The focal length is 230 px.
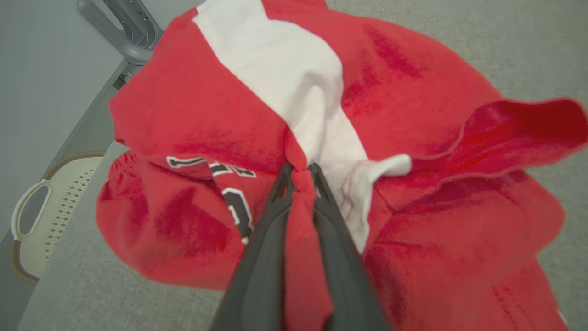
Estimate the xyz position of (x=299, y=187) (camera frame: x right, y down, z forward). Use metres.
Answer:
(0.002, 0.011, 0.086)

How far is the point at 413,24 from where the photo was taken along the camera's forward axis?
166 millimetres

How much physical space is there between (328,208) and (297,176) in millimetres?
21

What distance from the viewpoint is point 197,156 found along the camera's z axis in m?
0.093

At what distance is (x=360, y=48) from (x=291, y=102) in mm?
46

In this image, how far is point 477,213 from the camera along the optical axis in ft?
0.303

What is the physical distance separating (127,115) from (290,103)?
0.080 m

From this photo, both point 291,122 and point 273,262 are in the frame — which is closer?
point 273,262

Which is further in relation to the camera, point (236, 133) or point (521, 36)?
point (521, 36)

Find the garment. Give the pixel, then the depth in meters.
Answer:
[206, 114], 0.099 meters

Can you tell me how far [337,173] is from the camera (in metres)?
0.101

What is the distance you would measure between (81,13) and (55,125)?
0.293 meters

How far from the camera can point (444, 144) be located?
0.097m

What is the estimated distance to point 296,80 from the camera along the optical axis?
0.102m

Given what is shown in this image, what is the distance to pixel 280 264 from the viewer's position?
63 mm

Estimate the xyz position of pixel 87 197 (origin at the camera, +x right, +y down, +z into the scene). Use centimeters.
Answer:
(-15.0, 2.9, 15.9)

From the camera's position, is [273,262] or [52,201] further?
[52,201]

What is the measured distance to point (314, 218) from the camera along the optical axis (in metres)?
0.074
